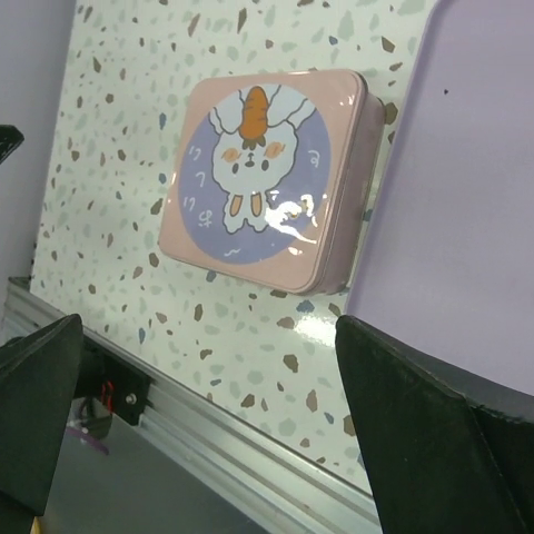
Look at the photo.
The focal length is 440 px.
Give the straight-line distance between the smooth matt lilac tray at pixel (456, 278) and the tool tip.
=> 26.7 centimeters.
